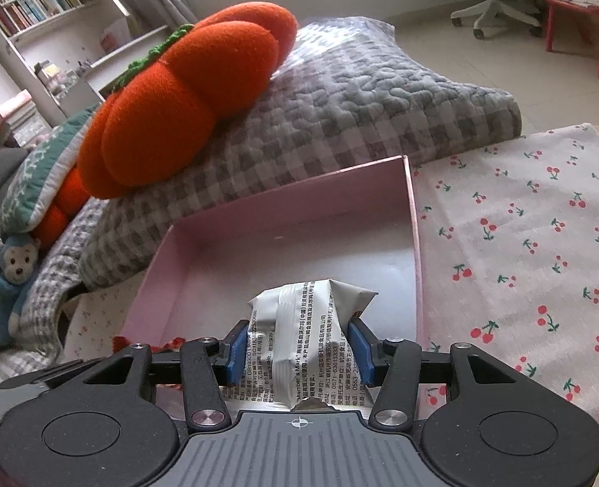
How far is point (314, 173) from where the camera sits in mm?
294

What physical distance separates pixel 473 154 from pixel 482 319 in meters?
0.157

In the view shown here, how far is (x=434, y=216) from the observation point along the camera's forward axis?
0.227m

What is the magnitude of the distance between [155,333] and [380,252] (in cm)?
22.9

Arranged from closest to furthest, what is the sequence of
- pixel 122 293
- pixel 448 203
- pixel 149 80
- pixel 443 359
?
1. pixel 443 359
2. pixel 448 203
3. pixel 149 80
4. pixel 122 293

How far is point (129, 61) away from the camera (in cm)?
122.2

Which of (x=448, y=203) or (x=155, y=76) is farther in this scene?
(x=155, y=76)

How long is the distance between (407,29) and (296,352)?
2070 mm

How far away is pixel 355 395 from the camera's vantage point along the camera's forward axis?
0.112 meters

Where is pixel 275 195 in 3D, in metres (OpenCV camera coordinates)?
(-0.021, -0.042, 0.270)

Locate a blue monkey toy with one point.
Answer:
(11, 280)

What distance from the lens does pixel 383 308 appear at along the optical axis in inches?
7.91

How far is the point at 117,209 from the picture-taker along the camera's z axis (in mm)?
394

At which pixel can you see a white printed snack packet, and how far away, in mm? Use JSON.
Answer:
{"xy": [308, 322], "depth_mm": 127}

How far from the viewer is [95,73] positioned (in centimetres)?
101.2

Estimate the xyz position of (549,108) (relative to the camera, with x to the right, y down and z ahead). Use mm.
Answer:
(768, -423, 661)

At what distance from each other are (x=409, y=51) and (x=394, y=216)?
148.4 centimetres

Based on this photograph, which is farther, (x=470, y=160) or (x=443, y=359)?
(x=470, y=160)

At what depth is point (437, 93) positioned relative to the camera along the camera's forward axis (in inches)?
9.74

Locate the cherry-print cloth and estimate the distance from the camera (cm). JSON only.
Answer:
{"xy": [530, 230], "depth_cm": 17.7}
